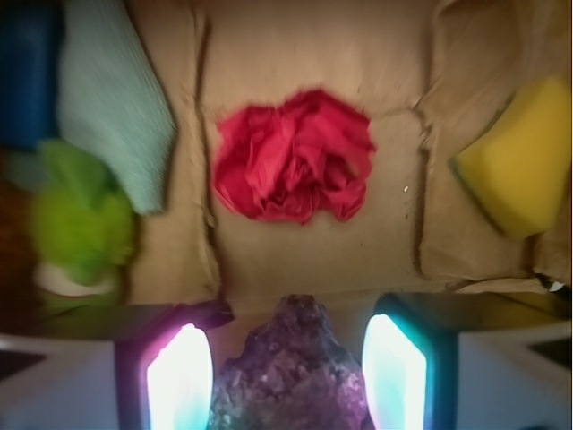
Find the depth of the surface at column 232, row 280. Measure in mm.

164

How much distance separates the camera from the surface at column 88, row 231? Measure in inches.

4.9

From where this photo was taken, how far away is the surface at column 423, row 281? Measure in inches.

6.4

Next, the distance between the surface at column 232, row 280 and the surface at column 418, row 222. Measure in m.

0.106

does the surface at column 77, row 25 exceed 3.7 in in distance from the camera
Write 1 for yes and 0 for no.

1

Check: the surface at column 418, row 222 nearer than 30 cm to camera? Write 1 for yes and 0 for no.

1

